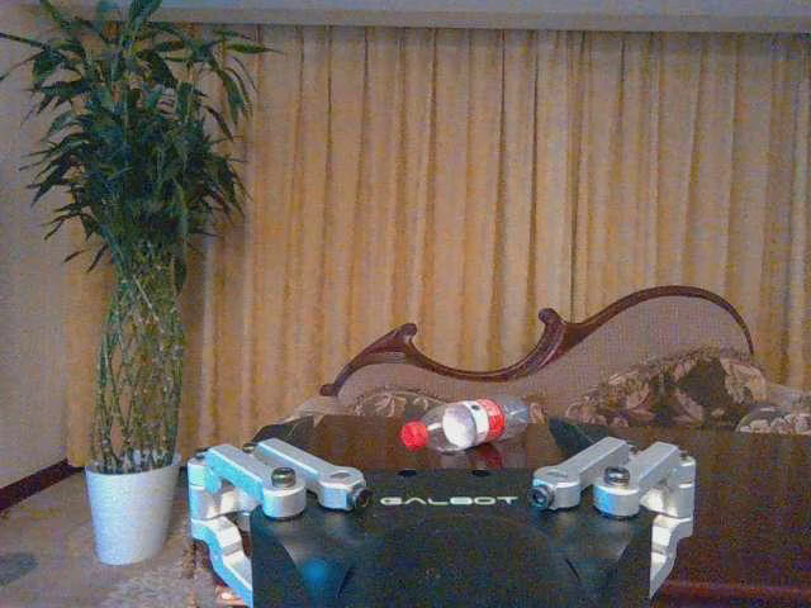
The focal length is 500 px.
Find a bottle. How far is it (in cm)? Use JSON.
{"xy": [451, 427], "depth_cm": 67.0}
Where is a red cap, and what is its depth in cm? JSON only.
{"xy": [415, 431], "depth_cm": 62.5}
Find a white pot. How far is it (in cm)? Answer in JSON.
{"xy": [131, 503], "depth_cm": 179.9}
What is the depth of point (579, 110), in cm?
248.3
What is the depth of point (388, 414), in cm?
169.6
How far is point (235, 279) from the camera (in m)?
2.536
